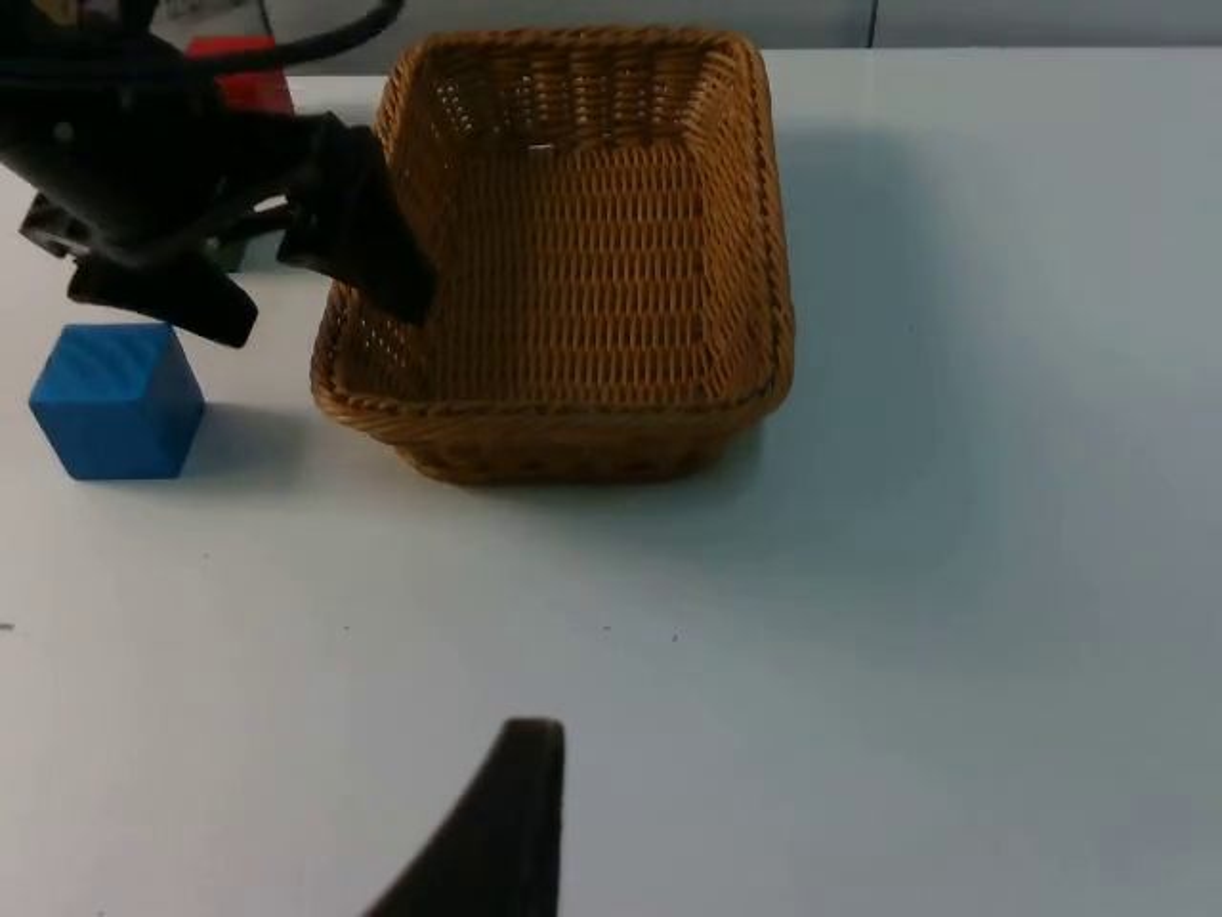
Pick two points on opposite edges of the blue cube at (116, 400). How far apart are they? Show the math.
Actual size ≈ 6.8 cm
Endpoints: (116, 325), (116, 478)
Apparent size = 478 - 325 = 153 px
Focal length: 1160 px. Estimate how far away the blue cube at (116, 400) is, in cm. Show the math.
Depth = focal length × actual size / apparent size = 1160 × 6.8 / 153 = 51.6 cm
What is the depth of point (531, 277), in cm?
60.5
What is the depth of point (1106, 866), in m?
0.397
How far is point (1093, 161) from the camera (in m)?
0.664
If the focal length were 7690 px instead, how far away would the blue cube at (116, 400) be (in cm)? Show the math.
Depth = focal length × actual size / apparent size = 7690 × 6.8 / 153 = 341.8 cm
